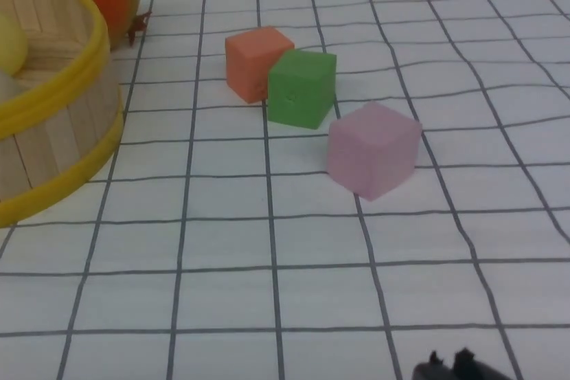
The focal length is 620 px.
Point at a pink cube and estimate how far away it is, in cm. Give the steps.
Location: (374, 136)
Edge pixels: (329, 130), (413, 171)
Span in pixels = √((413 - 329)² + (171 - 130)²) = 93 px
Actual span ≈ 5.4 cm
Depth = focal length × actual span / span in pixels = 620 × 5.4 / 93 = 36.0 cm
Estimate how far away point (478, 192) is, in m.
0.346
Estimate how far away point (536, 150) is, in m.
0.368
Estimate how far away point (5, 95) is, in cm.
36.3
